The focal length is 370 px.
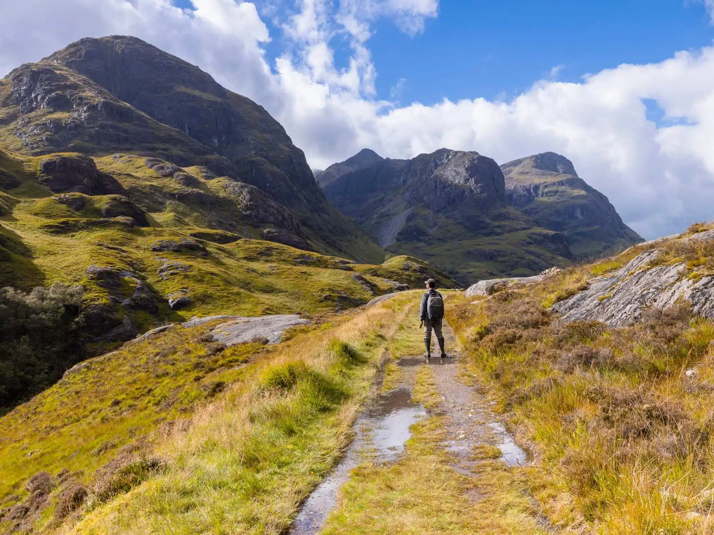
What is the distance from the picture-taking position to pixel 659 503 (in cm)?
425

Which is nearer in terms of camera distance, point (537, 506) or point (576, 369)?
point (537, 506)

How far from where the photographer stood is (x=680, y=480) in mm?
4601

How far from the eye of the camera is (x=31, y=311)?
176ft

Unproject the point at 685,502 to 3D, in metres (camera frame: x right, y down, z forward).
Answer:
(3.74, 2.69, 4.25)

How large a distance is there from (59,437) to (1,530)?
10.3 meters

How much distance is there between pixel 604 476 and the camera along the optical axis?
5.20 meters

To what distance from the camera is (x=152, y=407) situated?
2194 centimetres

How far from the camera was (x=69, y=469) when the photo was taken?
53.9 feet

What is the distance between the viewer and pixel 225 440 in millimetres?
8397

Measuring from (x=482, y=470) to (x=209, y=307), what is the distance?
7723cm

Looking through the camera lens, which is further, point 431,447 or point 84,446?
point 84,446

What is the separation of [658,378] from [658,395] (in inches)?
46.8

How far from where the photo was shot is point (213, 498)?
6374 millimetres

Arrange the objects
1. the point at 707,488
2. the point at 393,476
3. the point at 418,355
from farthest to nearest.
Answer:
the point at 418,355 > the point at 393,476 > the point at 707,488

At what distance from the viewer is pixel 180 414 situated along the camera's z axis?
18650 millimetres

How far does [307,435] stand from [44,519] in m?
9.91

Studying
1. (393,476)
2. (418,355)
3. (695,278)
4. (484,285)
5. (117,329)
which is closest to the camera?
(393,476)

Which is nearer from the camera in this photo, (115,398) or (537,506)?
(537,506)

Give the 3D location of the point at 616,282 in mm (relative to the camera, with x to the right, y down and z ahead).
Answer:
(10814, 667, 15540)

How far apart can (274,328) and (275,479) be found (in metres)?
26.7

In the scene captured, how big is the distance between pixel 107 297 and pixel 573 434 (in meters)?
76.2

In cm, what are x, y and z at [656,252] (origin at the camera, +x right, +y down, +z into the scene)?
(1206, -60, 1502)
